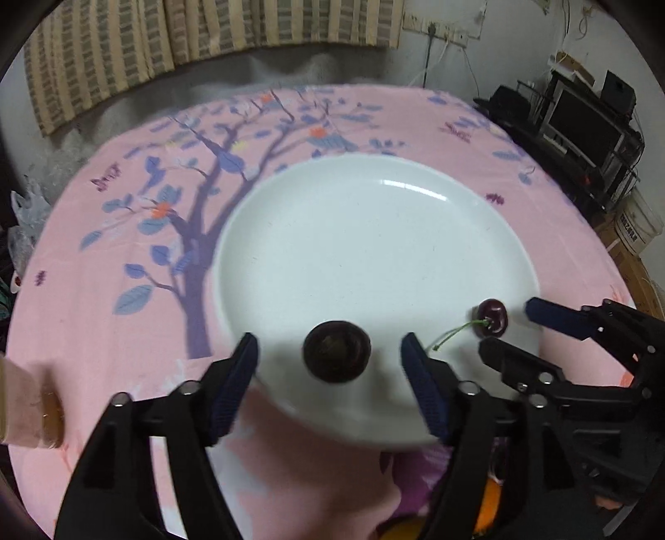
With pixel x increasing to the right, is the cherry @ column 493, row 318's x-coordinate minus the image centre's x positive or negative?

positive

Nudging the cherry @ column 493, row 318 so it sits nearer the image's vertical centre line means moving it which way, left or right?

left

